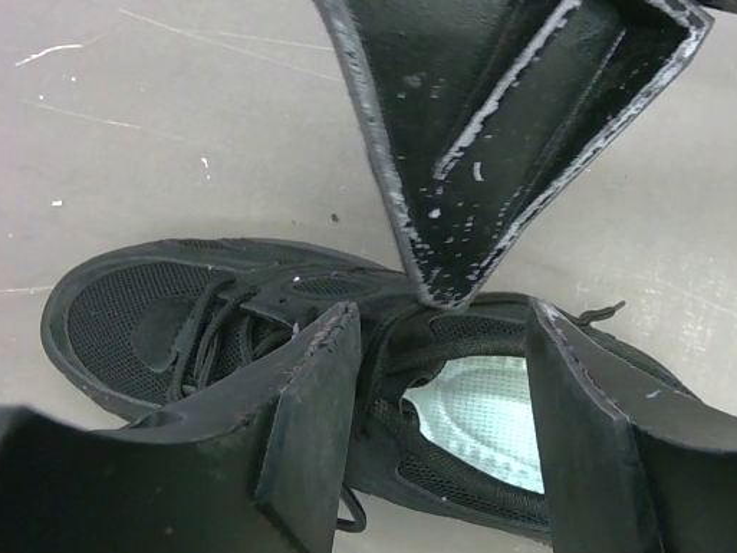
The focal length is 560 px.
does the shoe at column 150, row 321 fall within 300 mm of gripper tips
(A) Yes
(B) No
A
